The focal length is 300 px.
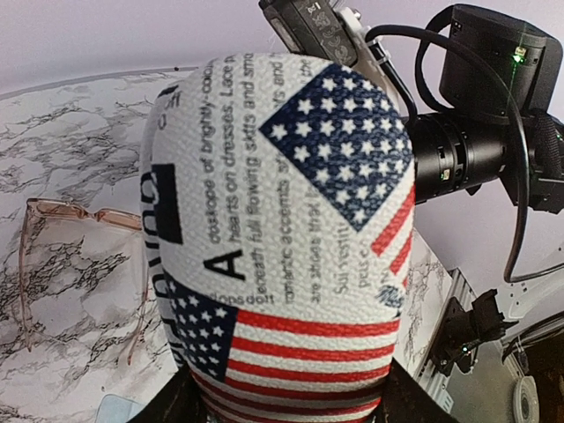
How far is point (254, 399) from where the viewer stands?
6.5cm

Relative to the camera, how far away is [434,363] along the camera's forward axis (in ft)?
1.481

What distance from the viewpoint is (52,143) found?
0.994 ft

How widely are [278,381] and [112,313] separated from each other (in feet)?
0.872

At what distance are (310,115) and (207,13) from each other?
591mm

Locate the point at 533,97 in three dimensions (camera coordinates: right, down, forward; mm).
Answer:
(148, -72, 127)

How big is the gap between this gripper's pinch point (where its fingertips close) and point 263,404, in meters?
0.029

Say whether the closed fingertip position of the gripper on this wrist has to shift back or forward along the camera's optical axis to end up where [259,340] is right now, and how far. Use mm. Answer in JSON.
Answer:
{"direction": "back", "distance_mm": 34}

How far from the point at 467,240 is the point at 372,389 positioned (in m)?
0.717

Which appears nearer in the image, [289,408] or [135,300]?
[289,408]

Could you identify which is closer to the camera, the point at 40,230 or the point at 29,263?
the point at 29,263

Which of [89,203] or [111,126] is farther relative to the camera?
[111,126]

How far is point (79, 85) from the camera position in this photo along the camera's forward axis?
37.1cm

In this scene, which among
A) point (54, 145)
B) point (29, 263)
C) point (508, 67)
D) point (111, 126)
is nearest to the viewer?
point (508, 67)

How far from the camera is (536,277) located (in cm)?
33.2

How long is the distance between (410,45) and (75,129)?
0.690 meters

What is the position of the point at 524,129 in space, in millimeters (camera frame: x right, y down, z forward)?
(155, -57, 146)

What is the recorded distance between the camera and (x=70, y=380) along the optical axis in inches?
7.71

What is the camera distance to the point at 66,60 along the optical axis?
1.149 feet

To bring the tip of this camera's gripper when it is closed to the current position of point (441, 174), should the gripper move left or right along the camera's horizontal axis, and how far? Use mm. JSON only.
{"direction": "right", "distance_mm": 89}

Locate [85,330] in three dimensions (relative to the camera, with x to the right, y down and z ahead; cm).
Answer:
(-19.6, 11.0, 23.0)

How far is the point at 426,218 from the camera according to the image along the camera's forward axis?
2.284 feet

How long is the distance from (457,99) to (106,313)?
343 mm

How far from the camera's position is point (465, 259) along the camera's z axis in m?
0.665

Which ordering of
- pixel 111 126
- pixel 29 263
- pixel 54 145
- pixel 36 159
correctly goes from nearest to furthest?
1. pixel 29 263
2. pixel 36 159
3. pixel 54 145
4. pixel 111 126

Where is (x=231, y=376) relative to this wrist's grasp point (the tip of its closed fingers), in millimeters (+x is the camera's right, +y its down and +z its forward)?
(-14, -15, -30)

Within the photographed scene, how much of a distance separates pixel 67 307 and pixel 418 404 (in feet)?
1.004
